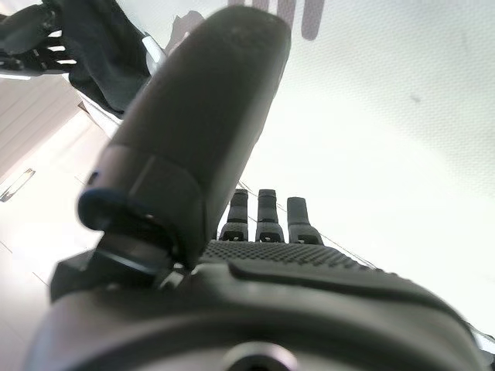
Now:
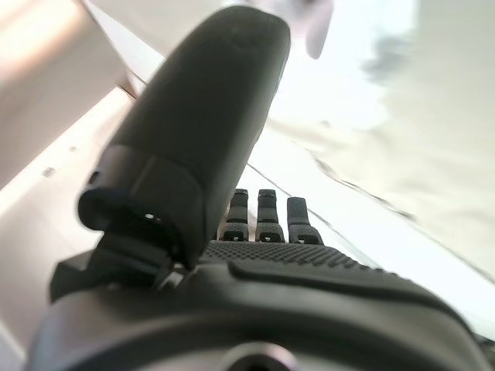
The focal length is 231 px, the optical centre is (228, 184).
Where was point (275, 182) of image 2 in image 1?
hidden
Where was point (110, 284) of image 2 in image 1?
on the gripper
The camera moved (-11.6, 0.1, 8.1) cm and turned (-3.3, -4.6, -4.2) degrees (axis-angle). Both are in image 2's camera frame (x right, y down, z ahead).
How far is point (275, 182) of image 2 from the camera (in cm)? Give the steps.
In image 1: hidden, so can't triangulate
Depth ≈ 80.1 cm
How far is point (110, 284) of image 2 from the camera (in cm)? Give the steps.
In image 1: it moves with the camera, so can't triangulate
Depth ≈ 4.9 cm
